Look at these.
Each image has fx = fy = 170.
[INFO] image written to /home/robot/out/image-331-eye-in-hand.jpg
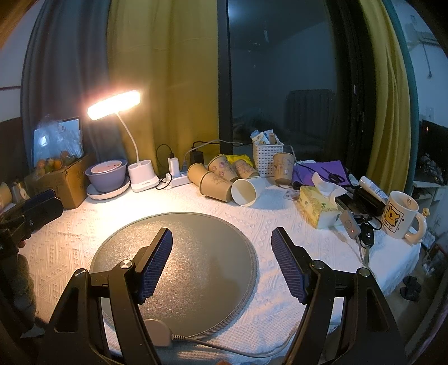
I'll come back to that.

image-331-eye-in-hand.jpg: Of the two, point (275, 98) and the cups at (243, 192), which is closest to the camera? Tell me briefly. The cups at (243, 192) is nearer the lens.
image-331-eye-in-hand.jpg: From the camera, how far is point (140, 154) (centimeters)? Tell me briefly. About 57.3 centimeters.
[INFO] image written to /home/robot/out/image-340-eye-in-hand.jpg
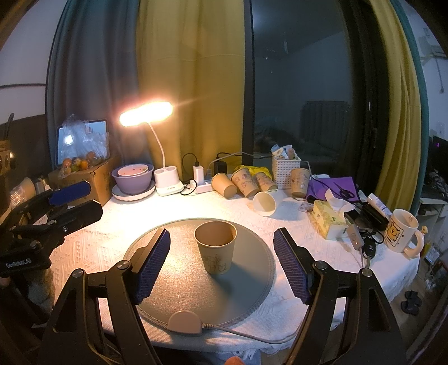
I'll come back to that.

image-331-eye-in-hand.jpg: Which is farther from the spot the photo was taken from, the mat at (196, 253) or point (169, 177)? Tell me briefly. Point (169, 177) is further.
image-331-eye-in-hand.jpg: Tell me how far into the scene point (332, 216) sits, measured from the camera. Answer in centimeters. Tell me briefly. Roughly 31.3 centimeters.
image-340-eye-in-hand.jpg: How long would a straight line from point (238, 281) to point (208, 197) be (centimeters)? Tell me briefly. approx 35.3 centimeters
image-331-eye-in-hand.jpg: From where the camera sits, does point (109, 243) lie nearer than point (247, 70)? Yes
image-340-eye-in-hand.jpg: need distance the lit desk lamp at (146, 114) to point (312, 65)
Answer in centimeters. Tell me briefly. Approximately 98.2 centimeters.
